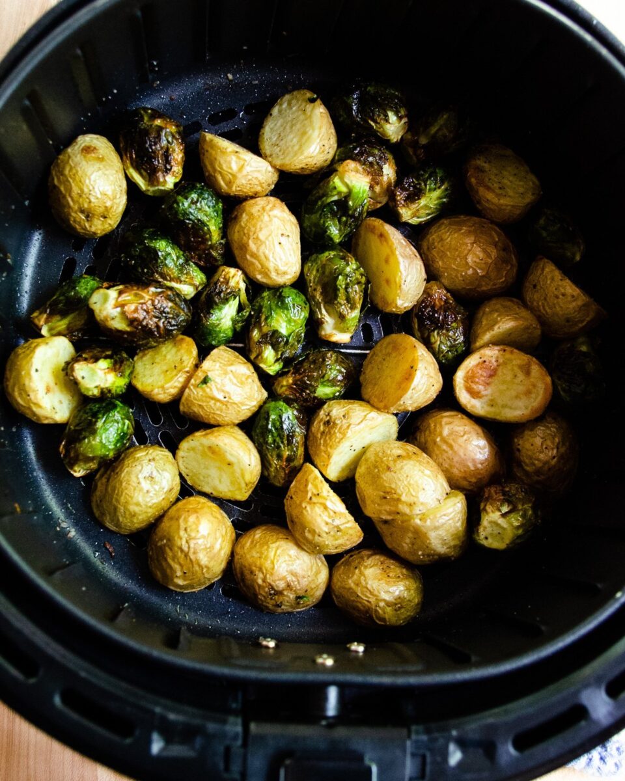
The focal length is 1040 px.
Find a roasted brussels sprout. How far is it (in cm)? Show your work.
Pixel: (140, 313)
Edge pixels: (91, 308), (190, 317)
Size in the image = √((190 − 91)² + (317 − 308)²) = 99 px
True size ≈ 3.7 cm
Depth = focal length × true size ÷ size in the image = 1040 × 3.7 ÷ 99 = 38.9 cm
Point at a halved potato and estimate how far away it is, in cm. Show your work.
Pixel: (502, 385)
Edge pixels: (454, 376), (551, 394)
Size in the image = √((551 − 454)² + (394 − 376)²) = 99 px
True size ≈ 3.9 cm
Depth = focal length × true size ÷ size in the image = 1040 × 3.9 ÷ 99 = 41.0 cm
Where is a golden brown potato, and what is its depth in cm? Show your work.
Pixel: (87, 187)
Edge pixels: (86, 237), (88, 133)
Size in the image = √((88 − 86)² + (237 − 133)²) = 104 px
True size ≈ 3.9 cm
Depth = focal length × true size ÷ size in the image = 1040 × 3.9 ÷ 104 = 39.0 cm
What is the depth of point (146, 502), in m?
0.394
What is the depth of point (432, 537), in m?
0.398
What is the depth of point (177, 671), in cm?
33.5
